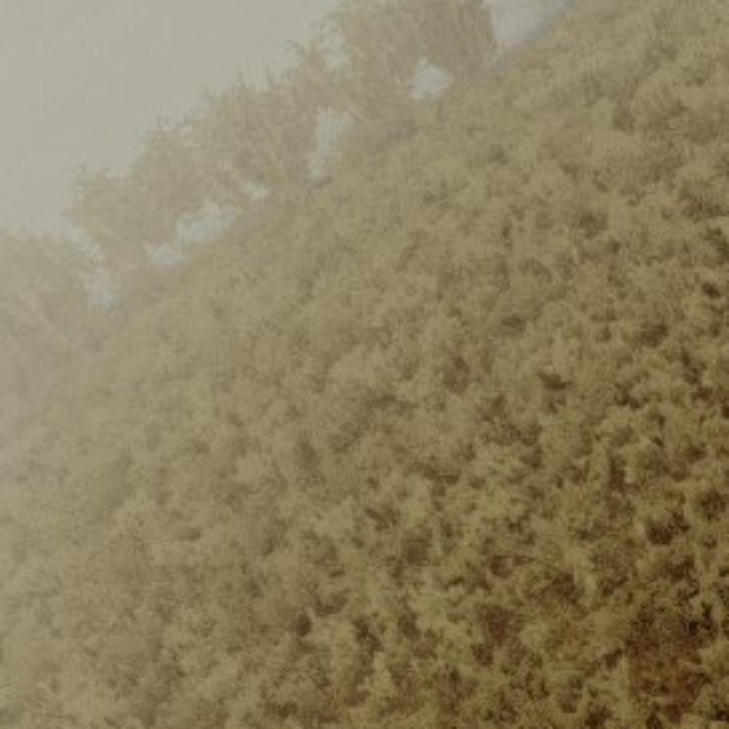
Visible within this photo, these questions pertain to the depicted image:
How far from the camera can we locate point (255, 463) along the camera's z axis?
36.5 feet

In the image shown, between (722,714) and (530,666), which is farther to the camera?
(530,666)

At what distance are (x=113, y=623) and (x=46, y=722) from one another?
1230 mm

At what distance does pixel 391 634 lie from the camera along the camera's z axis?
27.6 ft

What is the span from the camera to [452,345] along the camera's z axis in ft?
33.5

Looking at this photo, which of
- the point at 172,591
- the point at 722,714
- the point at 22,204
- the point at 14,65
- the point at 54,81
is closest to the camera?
the point at 722,714

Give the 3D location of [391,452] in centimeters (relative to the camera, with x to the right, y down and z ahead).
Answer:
(32, 90, 985)

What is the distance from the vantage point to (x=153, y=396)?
13.3 metres

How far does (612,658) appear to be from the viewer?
7.46m

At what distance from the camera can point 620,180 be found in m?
10.4

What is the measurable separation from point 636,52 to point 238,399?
24.6 ft

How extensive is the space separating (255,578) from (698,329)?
17.9 feet

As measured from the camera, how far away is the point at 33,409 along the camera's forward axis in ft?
48.8

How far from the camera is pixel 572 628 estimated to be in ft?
25.6

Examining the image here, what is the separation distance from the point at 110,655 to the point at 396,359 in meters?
4.50

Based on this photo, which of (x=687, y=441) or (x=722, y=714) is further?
(x=687, y=441)

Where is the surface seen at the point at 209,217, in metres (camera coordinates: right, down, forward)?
(-3.19, -3.14, 17.64)

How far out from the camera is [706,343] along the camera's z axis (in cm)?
854

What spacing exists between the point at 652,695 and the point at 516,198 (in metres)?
6.44

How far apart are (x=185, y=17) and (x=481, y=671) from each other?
2982 cm

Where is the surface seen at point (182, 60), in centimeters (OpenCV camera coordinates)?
(-612, -1034, 2777)

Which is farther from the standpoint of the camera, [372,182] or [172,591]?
[372,182]

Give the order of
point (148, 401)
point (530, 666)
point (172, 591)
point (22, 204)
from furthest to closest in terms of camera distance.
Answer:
point (22, 204) → point (148, 401) → point (172, 591) → point (530, 666)
